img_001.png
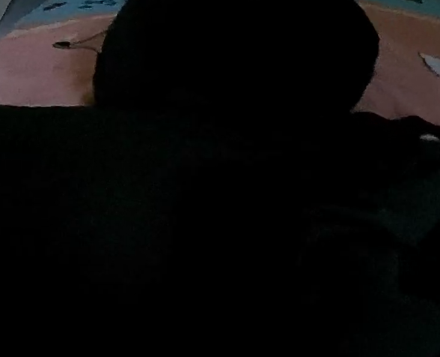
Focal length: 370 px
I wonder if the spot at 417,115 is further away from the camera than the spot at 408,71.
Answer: nope
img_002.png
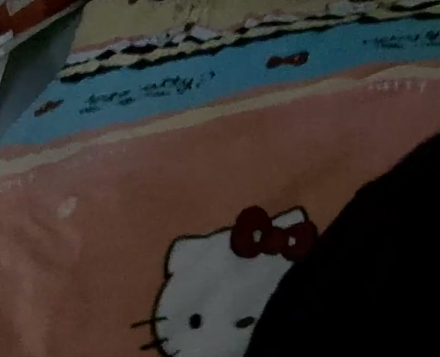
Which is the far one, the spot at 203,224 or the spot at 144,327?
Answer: the spot at 203,224
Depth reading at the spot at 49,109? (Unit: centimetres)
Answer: about 74.3 centimeters
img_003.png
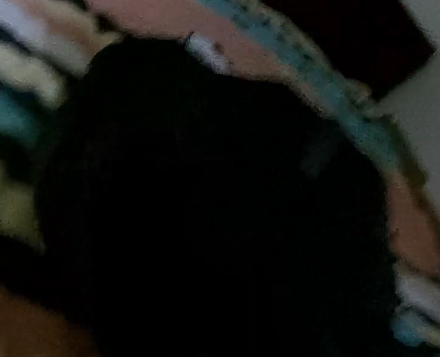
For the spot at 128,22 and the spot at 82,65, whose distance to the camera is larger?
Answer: the spot at 128,22
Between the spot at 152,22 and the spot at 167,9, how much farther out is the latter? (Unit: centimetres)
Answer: about 11.5 centimeters
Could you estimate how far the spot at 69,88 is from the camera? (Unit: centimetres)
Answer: about 35.4 centimeters
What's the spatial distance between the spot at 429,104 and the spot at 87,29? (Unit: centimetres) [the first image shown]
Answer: about 67.3 centimeters
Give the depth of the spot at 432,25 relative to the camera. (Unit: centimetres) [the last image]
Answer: about 169.4 centimeters
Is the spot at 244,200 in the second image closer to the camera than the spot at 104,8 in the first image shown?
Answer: yep
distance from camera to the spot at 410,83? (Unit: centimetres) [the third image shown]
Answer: about 182.1 centimeters
